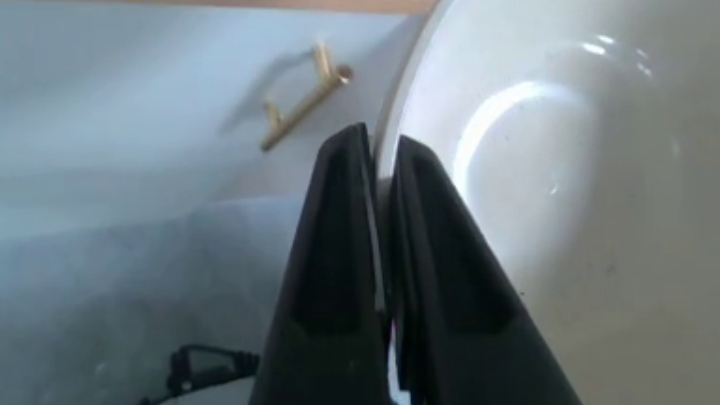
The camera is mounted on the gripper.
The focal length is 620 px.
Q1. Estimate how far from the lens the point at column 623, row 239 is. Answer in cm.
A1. It's roughly 20.2 centimeters from the lens.

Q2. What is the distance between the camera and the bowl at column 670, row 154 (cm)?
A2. I'd estimate 20.0 centimeters.

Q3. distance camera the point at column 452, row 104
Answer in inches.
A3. Around 6.8 inches.

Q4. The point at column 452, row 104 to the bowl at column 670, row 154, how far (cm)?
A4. Around 8.0 centimeters.

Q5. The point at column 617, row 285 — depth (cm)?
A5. That's 20.1 centimeters.

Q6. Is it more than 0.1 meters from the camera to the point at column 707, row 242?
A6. Yes.

